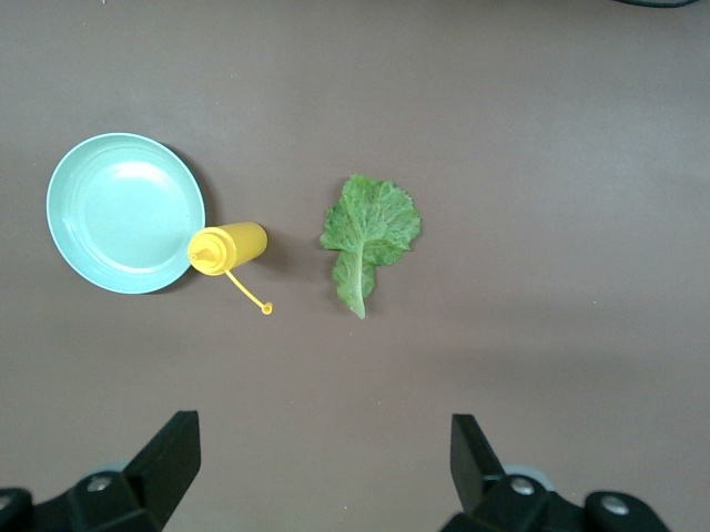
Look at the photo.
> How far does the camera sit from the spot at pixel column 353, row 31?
approximately 51.0 cm
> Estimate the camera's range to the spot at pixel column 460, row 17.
approximately 50.4 cm
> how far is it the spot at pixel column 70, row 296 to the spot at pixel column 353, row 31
approximately 50.2 cm
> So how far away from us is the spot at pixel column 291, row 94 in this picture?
approximately 52.3 cm
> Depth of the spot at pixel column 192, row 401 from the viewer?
approximately 59.2 cm
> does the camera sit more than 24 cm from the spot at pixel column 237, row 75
yes
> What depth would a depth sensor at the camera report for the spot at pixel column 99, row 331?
approximately 57.9 cm
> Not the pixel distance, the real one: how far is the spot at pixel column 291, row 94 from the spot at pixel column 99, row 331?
approximately 40.7 cm
